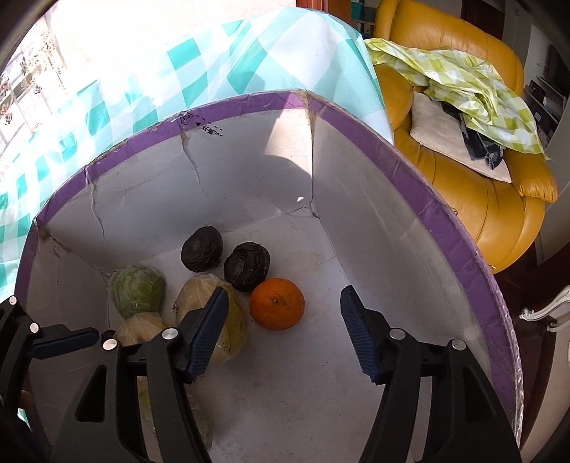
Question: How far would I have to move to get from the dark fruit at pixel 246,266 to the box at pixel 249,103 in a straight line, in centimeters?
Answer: 10.9 centimeters.

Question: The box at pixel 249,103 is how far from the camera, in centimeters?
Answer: 11.3 centimeters.

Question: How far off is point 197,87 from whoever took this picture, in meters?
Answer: 0.267 meters.

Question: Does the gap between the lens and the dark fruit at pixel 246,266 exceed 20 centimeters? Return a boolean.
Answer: False

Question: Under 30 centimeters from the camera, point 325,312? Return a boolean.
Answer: True

